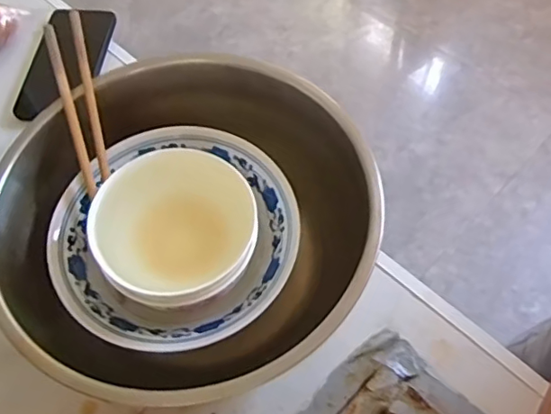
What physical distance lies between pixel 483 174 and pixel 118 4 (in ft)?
3.778

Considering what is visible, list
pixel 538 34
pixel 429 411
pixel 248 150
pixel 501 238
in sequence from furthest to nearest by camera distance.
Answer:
1. pixel 538 34
2. pixel 501 238
3. pixel 248 150
4. pixel 429 411

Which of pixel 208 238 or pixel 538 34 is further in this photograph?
pixel 538 34

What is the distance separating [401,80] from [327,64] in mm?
216

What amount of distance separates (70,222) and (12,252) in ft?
0.180

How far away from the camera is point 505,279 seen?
1254 mm

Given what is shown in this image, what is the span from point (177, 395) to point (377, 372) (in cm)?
17.6

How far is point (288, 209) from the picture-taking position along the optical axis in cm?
45.7

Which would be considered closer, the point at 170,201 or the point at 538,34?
the point at 170,201

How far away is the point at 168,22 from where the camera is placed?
1.632 meters

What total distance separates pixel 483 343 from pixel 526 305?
0.870 meters

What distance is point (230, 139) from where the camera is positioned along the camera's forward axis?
487 mm

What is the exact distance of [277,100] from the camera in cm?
50.1

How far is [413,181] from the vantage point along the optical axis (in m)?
1.396

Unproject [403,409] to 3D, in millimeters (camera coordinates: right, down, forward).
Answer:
(99, 156, 431)

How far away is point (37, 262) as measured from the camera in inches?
16.82

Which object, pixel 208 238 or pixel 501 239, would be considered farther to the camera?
pixel 501 239

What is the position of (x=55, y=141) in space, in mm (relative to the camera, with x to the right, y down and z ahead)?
(-182, -54, 461)

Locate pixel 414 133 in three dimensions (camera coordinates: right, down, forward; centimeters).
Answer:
(36.2, -19.1, 144.8)

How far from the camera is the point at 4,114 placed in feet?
1.915

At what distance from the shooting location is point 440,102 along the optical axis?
4.964ft

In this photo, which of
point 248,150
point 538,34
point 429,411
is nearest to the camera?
point 429,411

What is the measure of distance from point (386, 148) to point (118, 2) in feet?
3.005
